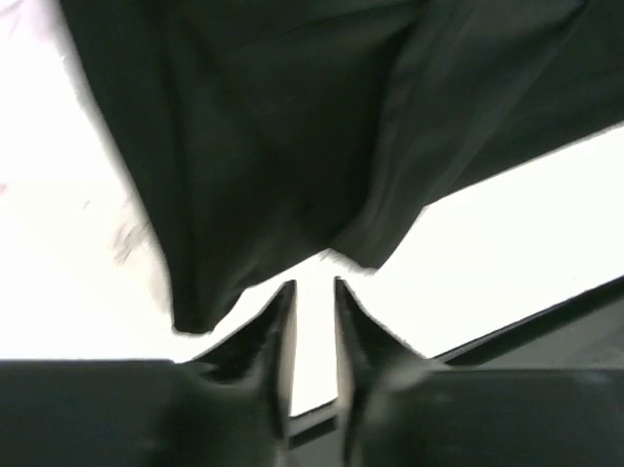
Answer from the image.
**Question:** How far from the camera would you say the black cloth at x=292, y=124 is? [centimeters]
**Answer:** Its depth is about 17.3 centimeters.

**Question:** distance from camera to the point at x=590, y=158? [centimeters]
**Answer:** 25.4 centimeters or so.

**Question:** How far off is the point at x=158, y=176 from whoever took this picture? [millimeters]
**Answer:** That's 165 millimeters.

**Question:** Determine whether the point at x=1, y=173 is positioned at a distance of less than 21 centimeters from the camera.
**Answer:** yes

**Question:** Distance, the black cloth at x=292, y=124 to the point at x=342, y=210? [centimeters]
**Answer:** 4.9 centimeters

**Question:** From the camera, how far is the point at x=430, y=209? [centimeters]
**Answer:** Its depth is about 22.7 centimeters.

